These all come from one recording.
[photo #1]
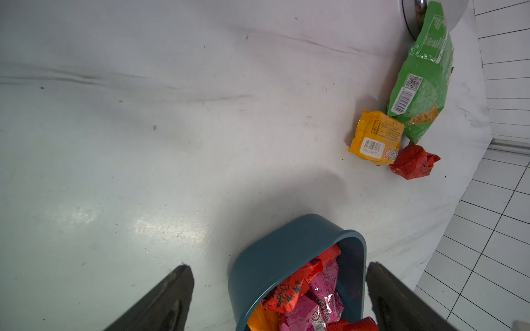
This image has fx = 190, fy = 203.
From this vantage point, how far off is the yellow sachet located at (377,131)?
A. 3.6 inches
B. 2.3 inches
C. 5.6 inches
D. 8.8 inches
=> D
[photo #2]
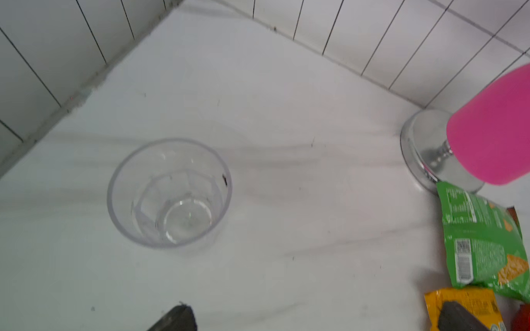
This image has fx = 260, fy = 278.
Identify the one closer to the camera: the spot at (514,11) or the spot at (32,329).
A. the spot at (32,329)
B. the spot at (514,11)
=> A
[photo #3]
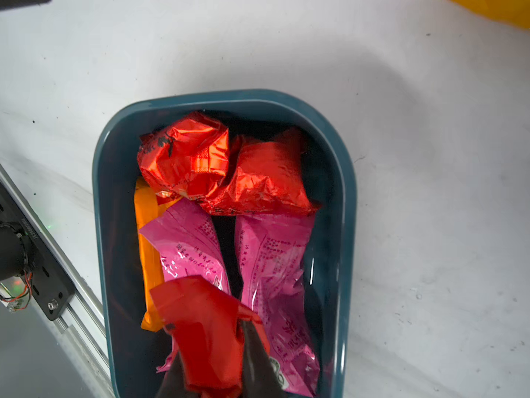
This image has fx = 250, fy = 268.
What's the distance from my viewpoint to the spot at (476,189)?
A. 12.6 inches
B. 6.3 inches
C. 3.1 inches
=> B
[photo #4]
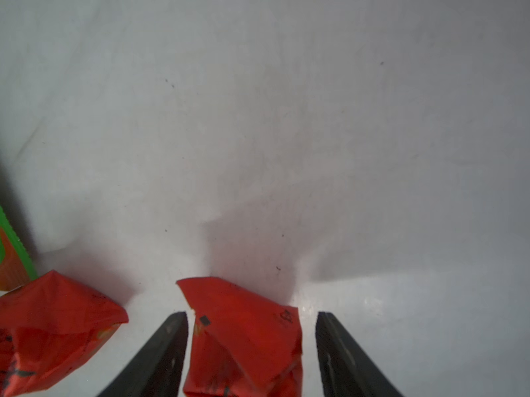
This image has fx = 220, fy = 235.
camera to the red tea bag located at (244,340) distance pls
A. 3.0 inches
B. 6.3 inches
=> A
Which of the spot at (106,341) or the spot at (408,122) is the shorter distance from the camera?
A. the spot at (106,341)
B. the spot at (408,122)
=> B
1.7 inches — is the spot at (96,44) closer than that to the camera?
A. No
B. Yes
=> A
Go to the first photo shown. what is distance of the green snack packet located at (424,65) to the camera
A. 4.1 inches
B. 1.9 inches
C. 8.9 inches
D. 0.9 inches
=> C
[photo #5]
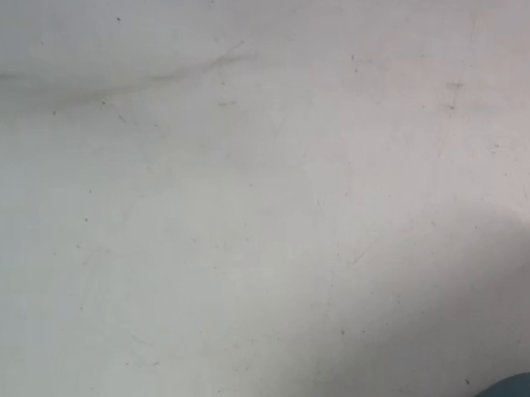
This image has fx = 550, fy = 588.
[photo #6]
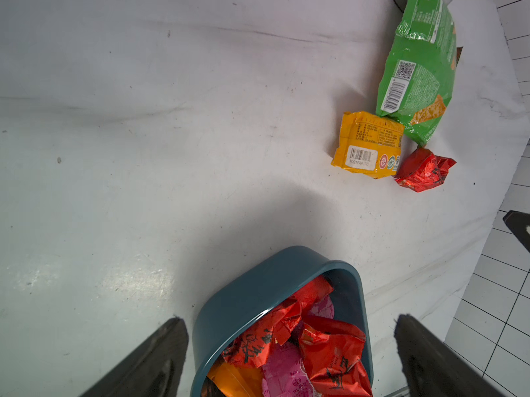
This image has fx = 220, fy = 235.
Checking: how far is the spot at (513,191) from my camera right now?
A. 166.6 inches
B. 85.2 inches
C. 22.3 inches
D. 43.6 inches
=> C
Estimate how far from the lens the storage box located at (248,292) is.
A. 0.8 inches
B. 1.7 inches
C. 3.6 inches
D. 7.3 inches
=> D
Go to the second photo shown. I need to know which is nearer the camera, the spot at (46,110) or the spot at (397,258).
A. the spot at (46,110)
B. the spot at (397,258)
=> B
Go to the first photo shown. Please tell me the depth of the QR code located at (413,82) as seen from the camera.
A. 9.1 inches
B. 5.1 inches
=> A
